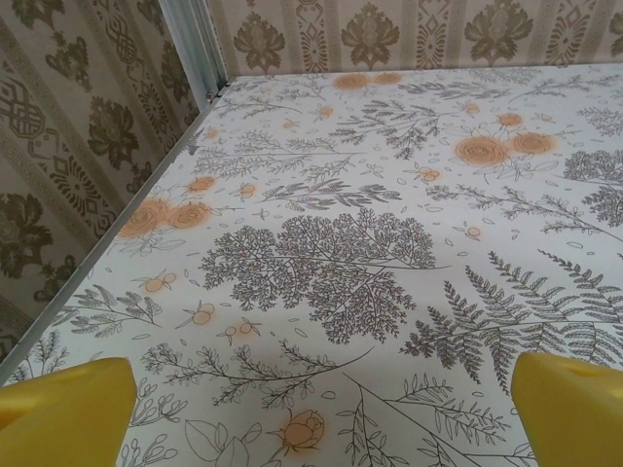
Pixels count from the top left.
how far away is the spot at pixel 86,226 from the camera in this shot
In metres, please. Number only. 0.357
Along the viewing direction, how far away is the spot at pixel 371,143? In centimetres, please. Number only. 33.7
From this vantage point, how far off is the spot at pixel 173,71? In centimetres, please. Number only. 47.0
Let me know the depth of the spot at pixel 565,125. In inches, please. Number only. 12.6
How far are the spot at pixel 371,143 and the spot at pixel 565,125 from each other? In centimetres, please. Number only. 16.4
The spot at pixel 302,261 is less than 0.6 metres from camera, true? yep
